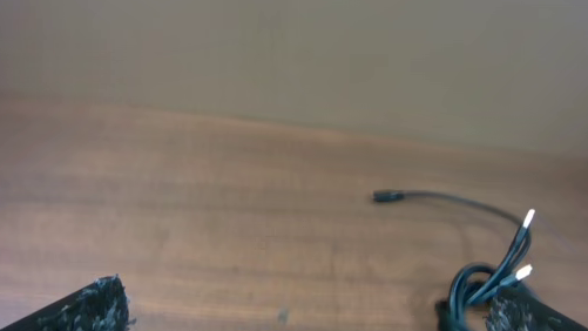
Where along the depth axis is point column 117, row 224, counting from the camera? Roughly 382 millimeters.
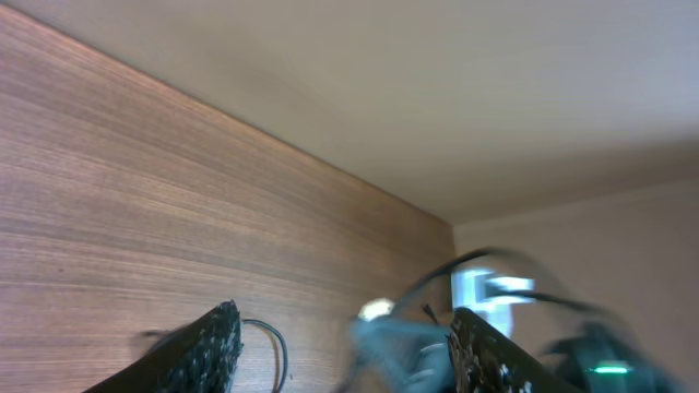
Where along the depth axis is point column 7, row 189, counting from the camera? Roughly 339 millimeters.
